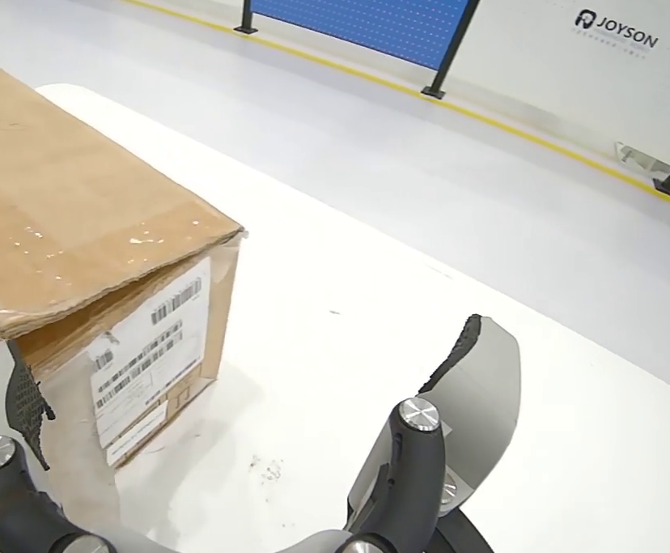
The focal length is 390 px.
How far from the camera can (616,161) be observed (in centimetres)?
260.7

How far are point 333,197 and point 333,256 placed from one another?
4.237 ft

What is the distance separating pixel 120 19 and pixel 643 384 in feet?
11.188

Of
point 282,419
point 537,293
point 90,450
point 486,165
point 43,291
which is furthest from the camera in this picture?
point 486,165

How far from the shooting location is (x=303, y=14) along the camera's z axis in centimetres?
270.6

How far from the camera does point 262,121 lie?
1989 millimetres

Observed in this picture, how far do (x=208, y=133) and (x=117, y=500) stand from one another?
6.017 ft

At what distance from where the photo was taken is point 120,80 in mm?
1960

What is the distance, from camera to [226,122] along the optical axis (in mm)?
1902

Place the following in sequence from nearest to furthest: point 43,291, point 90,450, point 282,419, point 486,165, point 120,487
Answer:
point 43,291, point 90,450, point 120,487, point 282,419, point 486,165

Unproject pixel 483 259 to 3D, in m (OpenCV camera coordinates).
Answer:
(0.558, -0.060, 1.662)

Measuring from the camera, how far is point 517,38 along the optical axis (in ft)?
8.003

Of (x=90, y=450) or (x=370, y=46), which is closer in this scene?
(x=90, y=450)

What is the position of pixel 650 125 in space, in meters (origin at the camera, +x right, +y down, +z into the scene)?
(1.724, -0.824, 2.445)

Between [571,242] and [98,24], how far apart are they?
308.2 cm

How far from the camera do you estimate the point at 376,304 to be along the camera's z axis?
1.347 feet

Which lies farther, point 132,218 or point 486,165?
point 486,165

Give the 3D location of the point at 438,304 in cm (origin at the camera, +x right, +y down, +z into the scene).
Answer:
(10.2, 3.1, 43.2)

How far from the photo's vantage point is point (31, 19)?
7.393ft

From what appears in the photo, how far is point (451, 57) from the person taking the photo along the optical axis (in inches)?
102.00

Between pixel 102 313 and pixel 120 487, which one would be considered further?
pixel 120 487

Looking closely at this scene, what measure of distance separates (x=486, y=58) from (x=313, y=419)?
2790mm

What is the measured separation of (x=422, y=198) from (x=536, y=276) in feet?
1.801
